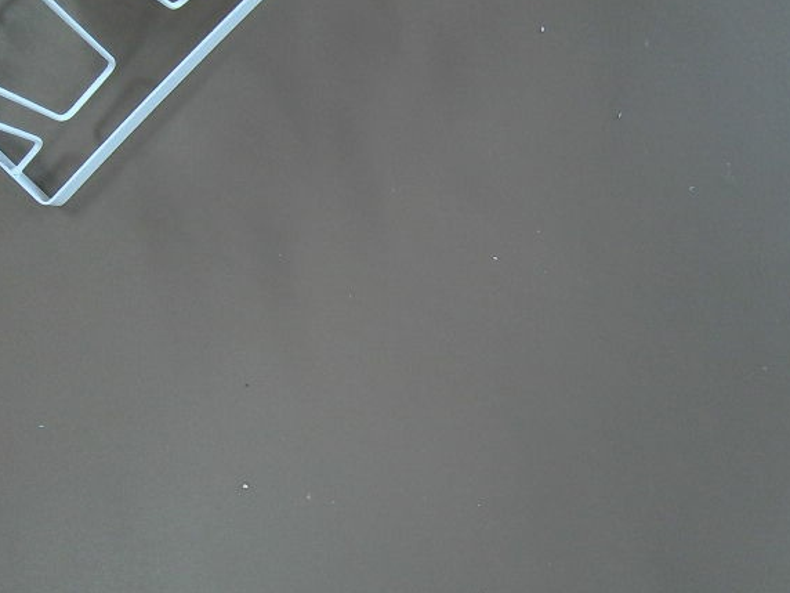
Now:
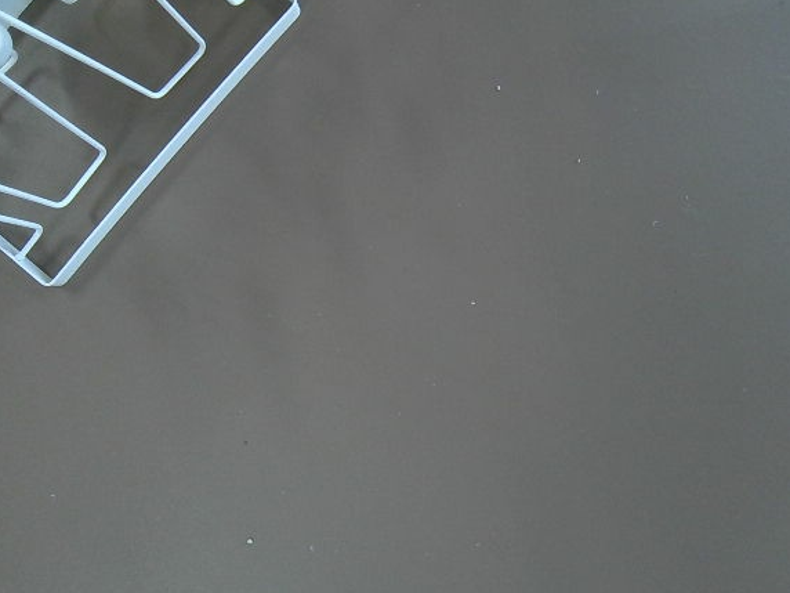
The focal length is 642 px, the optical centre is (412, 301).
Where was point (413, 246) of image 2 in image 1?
[437, 193]
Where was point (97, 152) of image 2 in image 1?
[105, 63]
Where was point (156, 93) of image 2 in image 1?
[174, 2]
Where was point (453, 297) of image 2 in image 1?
[475, 250]
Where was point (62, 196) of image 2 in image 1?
[66, 109]
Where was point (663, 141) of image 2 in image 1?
[710, 102]
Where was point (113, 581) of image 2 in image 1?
[101, 516]
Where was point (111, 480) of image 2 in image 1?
[103, 413]
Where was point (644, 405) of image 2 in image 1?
[661, 377]
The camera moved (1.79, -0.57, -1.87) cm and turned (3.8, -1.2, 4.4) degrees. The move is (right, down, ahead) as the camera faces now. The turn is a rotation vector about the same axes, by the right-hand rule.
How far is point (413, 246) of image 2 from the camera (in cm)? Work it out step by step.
In image 1: (437, 193)
Lens distortion: small
With the camera's turn undone = (437, 193) rotated by (-3.8, 1.2, -4.4) degrees = (444, 234)
Disparity in x = 444 - 413 = 31 px
Pixels from centre = 444 - 412 = 32 px
Depth = (focal length × move right - pixels from centre × move ahead) / disparity = (642 × 1.79 - 32 × (-1.87)) / 31 = (1149.18 - (-59.84)) / 31 = 1209.02 / 31 = 39.0 cm
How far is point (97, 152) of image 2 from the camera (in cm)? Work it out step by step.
In image 1: (105, 63)
Lens distortion: small
With the camera's turn undone = (105, 63) rotated by (-3.8, 1.2, -4.4) degrees = (112, 135)
Disparity in y = 135 - 152 = -17 px
Pixels from centre = 135 - 301 = -166 px
Depth = (focal length × move down - pixels from centre × move ahead) / disparity = (642 × (-0.57) - (-166) × (-1.87)) / (-17) = (-365.94 - 310.42) / (-17) = -676.36 / (-17) = 39.8 cm
